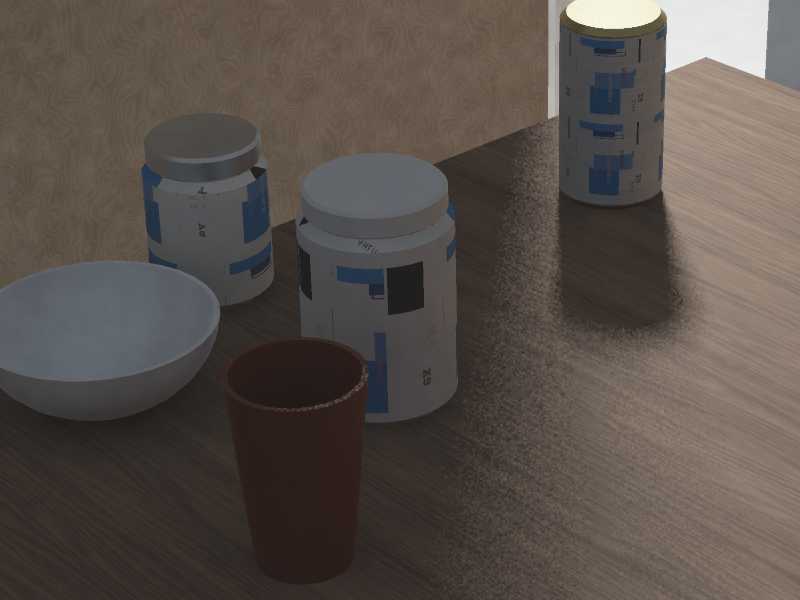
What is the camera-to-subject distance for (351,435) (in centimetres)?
108.3

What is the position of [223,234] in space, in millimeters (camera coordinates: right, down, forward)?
(-101, -38, 1332)

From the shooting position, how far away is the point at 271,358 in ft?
3.666

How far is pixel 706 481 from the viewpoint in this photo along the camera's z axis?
3.893 feet

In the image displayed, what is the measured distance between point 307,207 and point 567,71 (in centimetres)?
29.2

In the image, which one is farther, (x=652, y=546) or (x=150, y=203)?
(x=150, y=203)

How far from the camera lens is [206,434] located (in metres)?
1.240

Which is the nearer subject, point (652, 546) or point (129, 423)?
point (652, 546)

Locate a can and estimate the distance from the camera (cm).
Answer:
(611, 102), 142.4 cm

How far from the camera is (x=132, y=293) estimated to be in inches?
51.96

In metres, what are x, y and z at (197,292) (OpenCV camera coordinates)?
(-0.113, -0.004, 1.294)

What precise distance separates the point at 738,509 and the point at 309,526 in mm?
222

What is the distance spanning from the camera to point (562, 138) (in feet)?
4.791

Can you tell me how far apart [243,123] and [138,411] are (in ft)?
0.670

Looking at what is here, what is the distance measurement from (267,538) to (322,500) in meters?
0.037

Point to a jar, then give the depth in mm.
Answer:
(383, 277), 1193 mm

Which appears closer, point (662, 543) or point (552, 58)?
point (662, 543)

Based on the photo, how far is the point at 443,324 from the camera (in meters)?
1.226

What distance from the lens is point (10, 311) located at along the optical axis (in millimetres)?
1296
